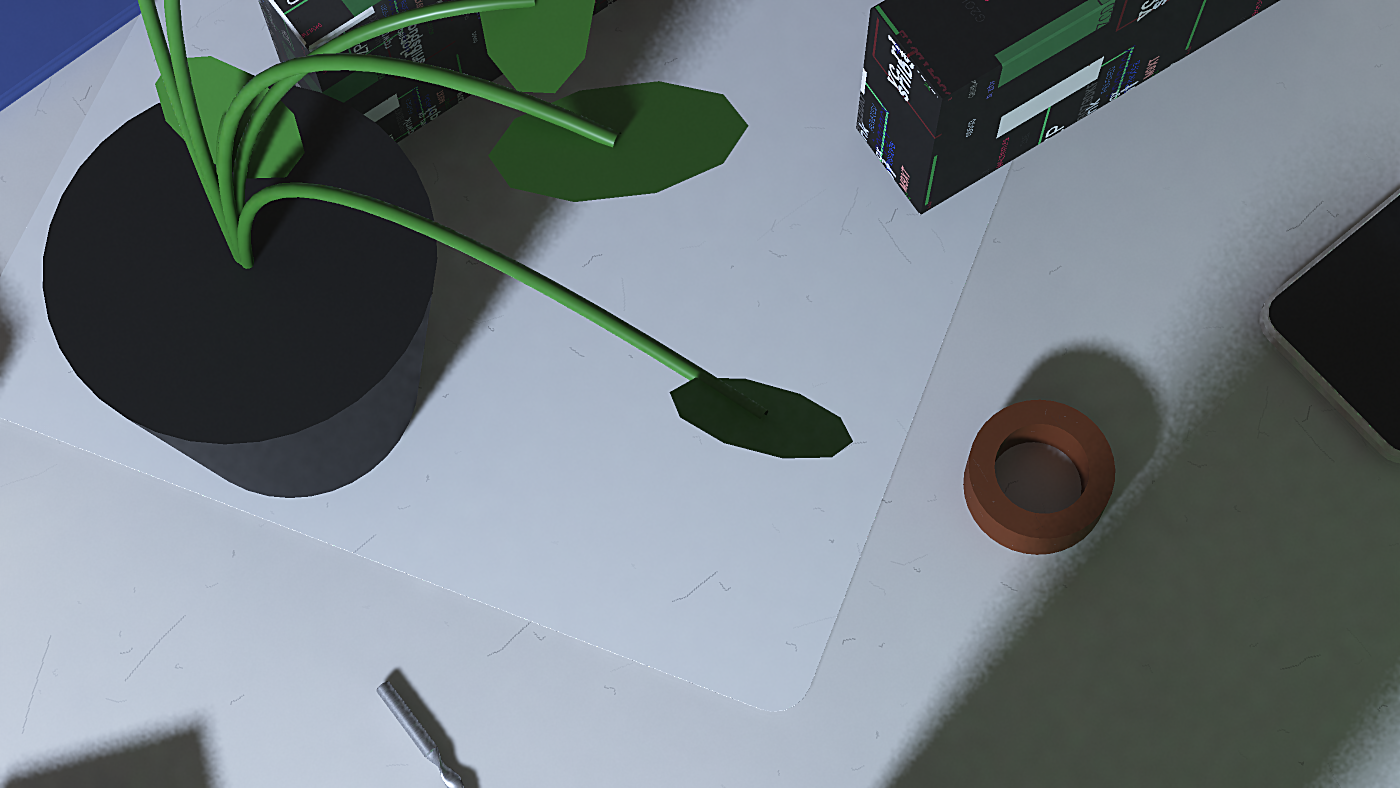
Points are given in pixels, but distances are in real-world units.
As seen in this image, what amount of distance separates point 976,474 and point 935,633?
0.06 metres

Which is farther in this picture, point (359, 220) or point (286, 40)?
point (286, 40)

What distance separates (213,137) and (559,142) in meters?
0.21

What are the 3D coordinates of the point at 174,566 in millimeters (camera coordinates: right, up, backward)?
(-180, -59, -829)

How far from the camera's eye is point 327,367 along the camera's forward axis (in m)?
0.74

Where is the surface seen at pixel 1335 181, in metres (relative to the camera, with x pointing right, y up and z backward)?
(0.230, 0.077, -0.877)

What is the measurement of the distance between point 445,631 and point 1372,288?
1.132ft

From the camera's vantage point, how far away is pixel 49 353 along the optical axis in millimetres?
856

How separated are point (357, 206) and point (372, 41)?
0.21 m

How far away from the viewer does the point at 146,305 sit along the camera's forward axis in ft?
2.44

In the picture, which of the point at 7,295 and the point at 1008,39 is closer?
the point at 1008,39

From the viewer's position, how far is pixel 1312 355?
2.771ft

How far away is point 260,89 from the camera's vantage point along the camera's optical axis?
0.60 m

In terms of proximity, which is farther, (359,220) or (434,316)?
(434,316)

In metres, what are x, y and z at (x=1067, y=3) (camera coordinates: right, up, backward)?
(0.121, 0.129, -0.801)

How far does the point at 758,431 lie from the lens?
1.810 ft

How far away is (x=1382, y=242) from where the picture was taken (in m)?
0.86

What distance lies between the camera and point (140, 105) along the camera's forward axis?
2.920ft

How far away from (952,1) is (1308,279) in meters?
0.17

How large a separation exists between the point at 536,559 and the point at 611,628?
3.6 centimetres

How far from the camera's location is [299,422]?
73.0 centimetres
